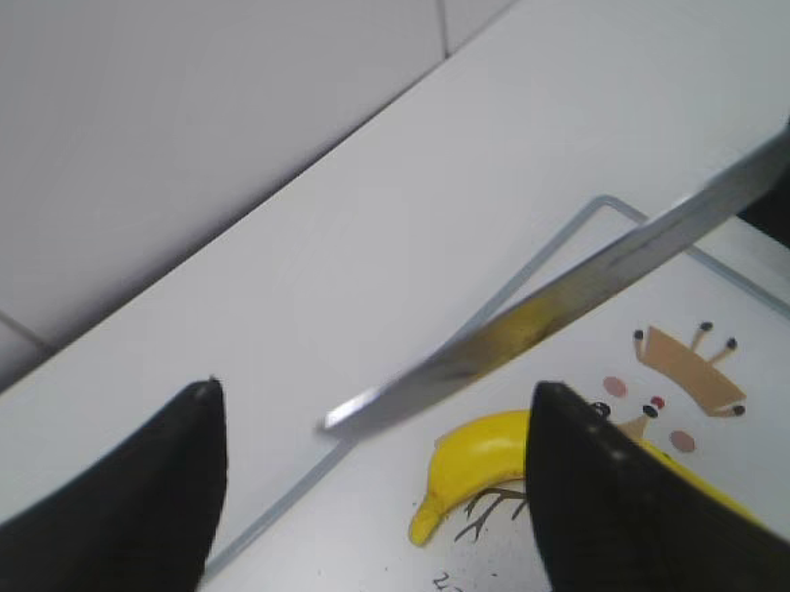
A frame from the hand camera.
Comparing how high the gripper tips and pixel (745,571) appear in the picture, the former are higher.
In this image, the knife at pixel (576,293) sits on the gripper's right.
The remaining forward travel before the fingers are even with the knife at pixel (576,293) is 287 mm.
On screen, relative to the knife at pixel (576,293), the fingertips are lower.
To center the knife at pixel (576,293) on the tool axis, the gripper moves 132 mm to the right and 97 mm down.
